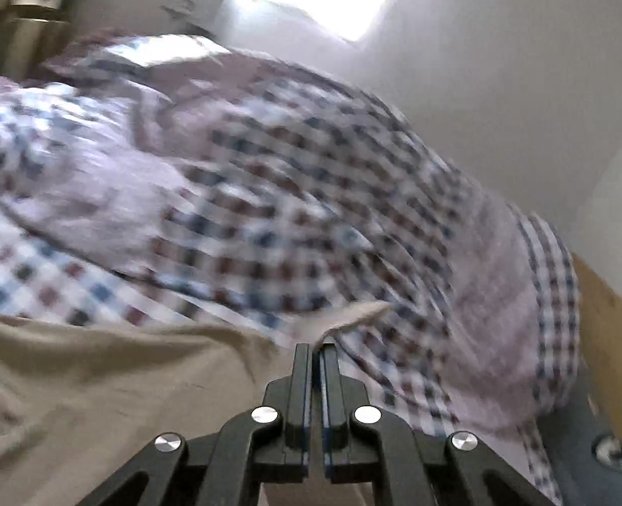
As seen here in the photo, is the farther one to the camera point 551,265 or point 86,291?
point 551,265

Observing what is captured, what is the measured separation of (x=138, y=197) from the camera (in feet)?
1.227

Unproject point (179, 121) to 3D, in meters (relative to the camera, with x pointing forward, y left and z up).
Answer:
(0.475, 0.227, 0.231)

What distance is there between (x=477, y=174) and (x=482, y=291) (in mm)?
577

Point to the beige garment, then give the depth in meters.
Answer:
[105,378], 0.216 meters

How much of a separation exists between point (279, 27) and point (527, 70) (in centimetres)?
87.8

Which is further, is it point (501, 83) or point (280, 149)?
point (501, 83)

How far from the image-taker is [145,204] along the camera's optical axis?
1.229 feet

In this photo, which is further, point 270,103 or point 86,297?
point 270,103

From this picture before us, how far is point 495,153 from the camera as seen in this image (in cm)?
93.7

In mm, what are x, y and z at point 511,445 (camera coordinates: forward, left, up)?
(435, -399, -371)

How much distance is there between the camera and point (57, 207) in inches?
11.94

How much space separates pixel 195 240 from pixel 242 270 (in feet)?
0.250

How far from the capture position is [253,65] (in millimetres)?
550

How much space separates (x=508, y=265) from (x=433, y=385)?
0.336 metres

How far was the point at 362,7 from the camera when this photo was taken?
2.750 ft

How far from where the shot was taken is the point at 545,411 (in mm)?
472

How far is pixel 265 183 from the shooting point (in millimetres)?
483
